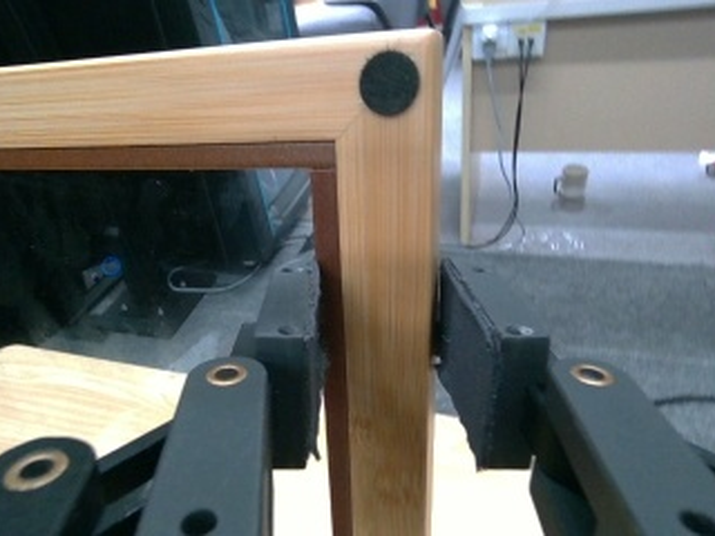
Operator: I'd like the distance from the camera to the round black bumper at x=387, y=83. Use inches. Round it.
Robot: roughly 3 inches
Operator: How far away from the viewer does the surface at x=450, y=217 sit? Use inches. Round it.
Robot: roughly 69 inches
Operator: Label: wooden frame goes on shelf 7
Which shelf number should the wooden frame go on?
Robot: Shelf 7
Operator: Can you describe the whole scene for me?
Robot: A dark two-jawed gripper is positioned around one upright side of a light wooden frame, which has a round dark pad at its top corner. Behind it is a grey floor with cables, a pale mug and a beige panel with a wall socket above it. Some dark equipment can be seen on the left.
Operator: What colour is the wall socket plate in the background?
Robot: White
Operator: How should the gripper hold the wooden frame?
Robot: Firmly but gently, without twisting it
